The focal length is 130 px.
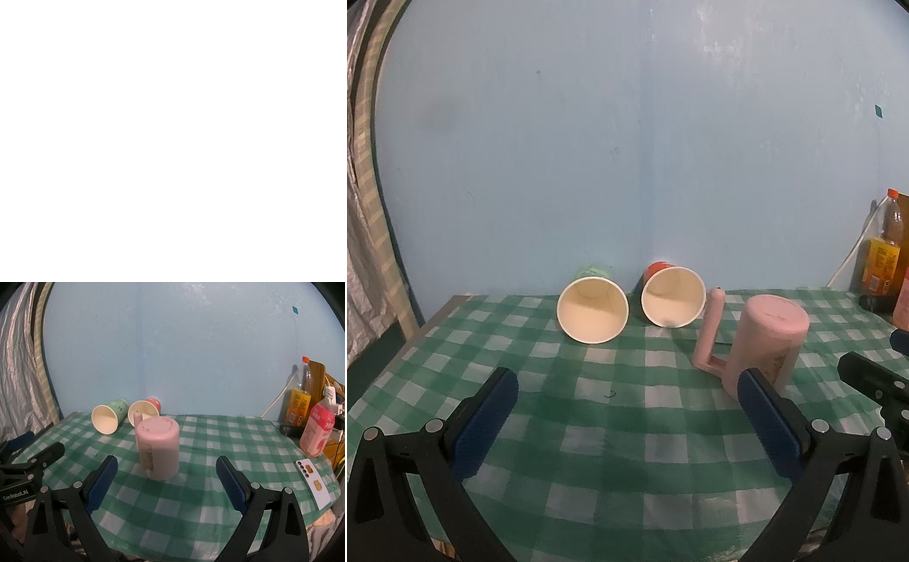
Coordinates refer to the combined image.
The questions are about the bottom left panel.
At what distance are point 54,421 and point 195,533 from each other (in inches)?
27.24

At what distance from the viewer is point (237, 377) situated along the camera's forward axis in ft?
1.176

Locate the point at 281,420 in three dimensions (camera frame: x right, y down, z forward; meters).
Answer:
(0.447, -0.005, 0.378)

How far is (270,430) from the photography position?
1.096 feet

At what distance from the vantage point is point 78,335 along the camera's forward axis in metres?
0.353

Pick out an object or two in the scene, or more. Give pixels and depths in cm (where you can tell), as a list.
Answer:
- white card (313, 484)
- pink mug (159, 449): 18.7 cm
- green checked tablecloth (215, 446): 29.9 cm

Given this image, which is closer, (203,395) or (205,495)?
(205,495)

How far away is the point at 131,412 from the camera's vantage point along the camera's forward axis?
1.180 ft

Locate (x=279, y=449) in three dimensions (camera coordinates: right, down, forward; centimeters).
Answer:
(29.8, 7.3, 25.7)

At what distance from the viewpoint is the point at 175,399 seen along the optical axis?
0.428m

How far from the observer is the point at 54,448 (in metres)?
0.103

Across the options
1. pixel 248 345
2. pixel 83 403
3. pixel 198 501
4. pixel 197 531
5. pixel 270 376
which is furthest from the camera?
pixel 83 403

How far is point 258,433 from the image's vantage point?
0.330 m

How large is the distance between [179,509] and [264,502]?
0.154 m

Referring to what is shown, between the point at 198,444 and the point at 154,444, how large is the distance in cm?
15.5

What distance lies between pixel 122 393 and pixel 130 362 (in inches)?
4.62

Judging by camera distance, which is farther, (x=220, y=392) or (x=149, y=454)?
(x=220, y=392)

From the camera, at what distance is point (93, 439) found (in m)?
0.327
